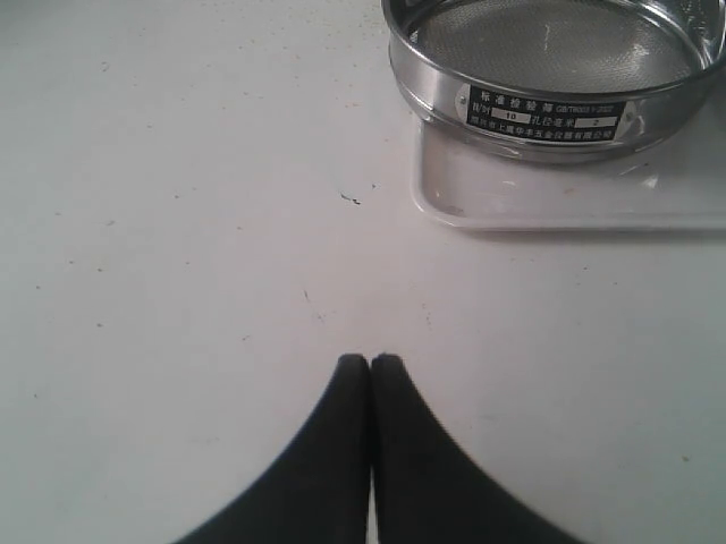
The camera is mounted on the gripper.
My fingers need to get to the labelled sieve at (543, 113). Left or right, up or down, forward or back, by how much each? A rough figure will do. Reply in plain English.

0.07 meters right, 0.04 meters up and 0.13 meters forward.

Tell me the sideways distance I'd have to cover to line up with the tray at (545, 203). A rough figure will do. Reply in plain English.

0.10 meters right, roughly.

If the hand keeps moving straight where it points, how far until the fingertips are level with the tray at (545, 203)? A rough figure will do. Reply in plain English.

0.19 meters forward.

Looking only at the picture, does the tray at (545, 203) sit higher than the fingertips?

Yes.

